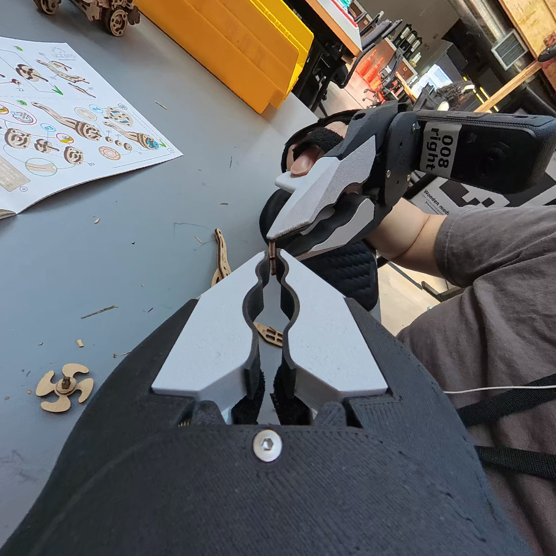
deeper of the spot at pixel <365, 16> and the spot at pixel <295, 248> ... The spot at pixel <365, 16>
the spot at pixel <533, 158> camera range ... 14.6 cm
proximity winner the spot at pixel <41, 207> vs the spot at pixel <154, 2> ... The spot at pixel <41, 207>
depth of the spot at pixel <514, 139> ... 14.9 cm
